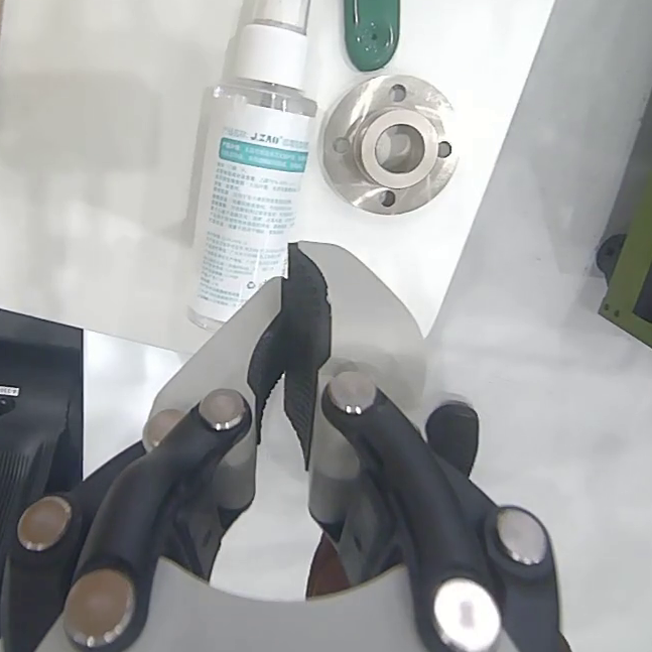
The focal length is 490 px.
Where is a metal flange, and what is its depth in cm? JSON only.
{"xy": [389, 153], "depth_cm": 19.6}
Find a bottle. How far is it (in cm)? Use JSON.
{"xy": [259, 116], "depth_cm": 17.4}
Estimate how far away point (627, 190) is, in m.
0.794
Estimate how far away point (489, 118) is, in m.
0.199
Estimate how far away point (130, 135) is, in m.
0.208
